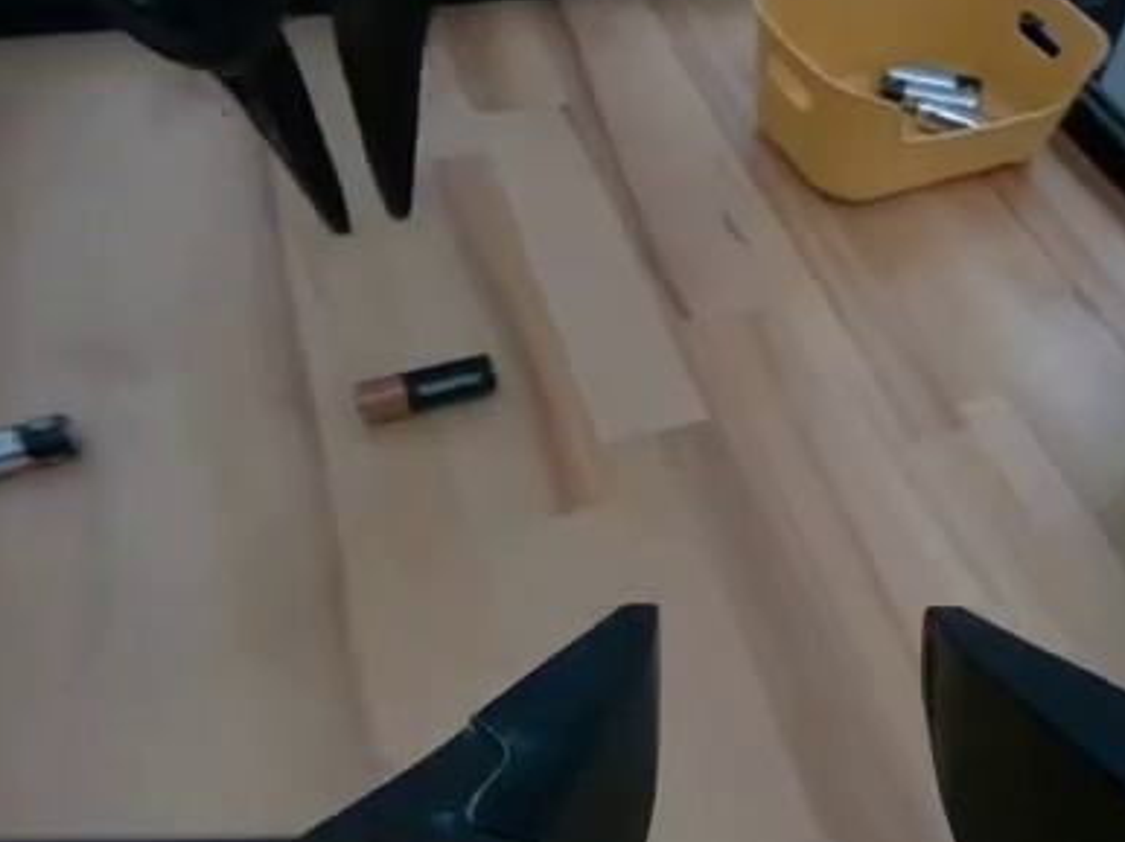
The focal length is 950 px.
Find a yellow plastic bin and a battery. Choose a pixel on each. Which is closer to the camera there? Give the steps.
Yellow plastic bin: pixel (951, 10), depth: about 48.2 cm
Battery: pixel (36, 444), depth: about 30.1 cm
Comparison: 30.1 < 48.2
Closer: battery
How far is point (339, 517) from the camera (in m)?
0.310
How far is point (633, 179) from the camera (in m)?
0.432
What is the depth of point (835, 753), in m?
0.280
